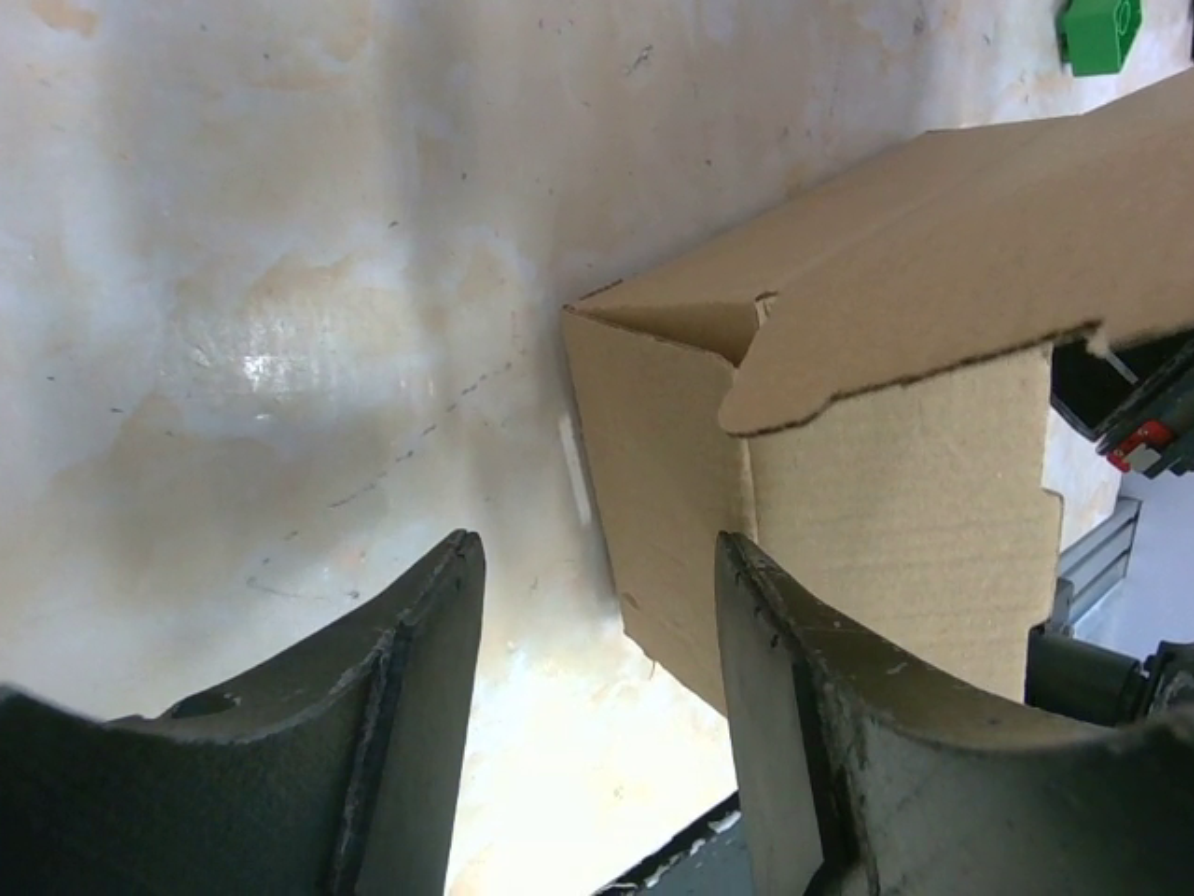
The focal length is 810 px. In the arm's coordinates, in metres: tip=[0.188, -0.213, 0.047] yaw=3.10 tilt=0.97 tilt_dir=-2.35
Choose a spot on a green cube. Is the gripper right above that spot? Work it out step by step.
Green cube: at (1097, 51)
Spot straight below the gripper: (474, 510)
Offset right in the image ≈ 0.321 m
Offset up in the image ≈ 0.147 m
Image right, in the arm's axes = (cos(yaw), sin(yaw)) = (cos(3.10), sin(3.10)) = (-0.999, 0.042)
Image up, in the arm's axes = (-sin(yaw), cos(yaw)) = (-0.042, -0.999)
Move = offset right × image right + offset up × image up = 0.321 × (-0.999, 0.042) + 0.147 × (-0.042, -0.999) = (-0.327, -0.133) m
Target = tip + move = (0.188, -0.213) + (-0.327, -0.133) = (-0.139, -0.346) m
Distance to move = √((-0.327)² + (-0.133)²) = 0.353 m
Lined up (within 0.02 m)? 0.353 ≥ 0.02, so no
